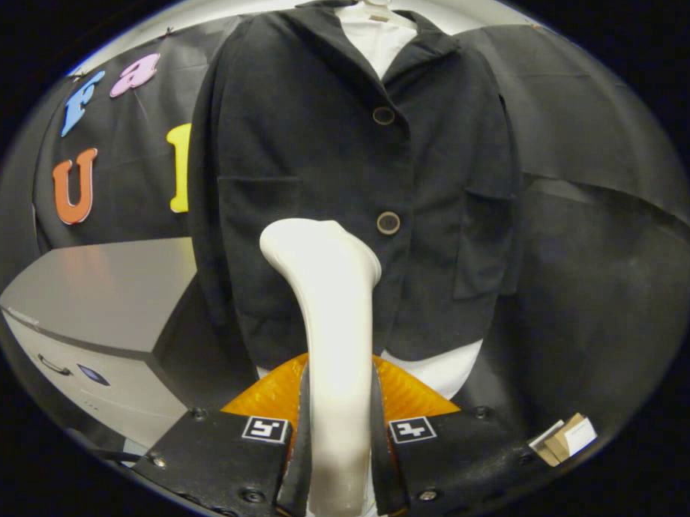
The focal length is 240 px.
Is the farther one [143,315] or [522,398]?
[522,398]

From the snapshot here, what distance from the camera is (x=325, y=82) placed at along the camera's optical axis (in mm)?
170

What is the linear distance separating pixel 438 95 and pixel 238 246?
0.28 metres

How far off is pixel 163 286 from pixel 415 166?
325 mm

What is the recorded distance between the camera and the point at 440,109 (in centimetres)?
20.2

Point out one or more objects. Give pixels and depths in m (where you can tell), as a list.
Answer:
- white shirt (379, 41)
- grey cabinet-like box (99, 302)
- black jacket (339, 174): 0.201 m
- garment steamer (331, 309)

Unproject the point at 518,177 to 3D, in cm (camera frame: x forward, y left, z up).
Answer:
(23.5, -22.5, 12.2)

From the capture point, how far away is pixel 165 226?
0.59 meters

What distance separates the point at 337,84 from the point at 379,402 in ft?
0.91

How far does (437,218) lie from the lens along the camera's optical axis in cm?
23.7

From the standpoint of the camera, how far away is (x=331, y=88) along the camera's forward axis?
0.17 meters

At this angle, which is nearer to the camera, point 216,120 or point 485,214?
point 216,120

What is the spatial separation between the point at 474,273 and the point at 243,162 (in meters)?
0.28

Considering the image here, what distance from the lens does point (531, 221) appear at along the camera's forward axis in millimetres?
456

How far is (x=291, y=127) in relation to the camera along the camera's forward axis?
7.13 inches

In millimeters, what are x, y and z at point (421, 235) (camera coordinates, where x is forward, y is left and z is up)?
(238, -78, 27)

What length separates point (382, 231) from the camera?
21.5 cm

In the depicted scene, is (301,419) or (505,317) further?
(505,317)
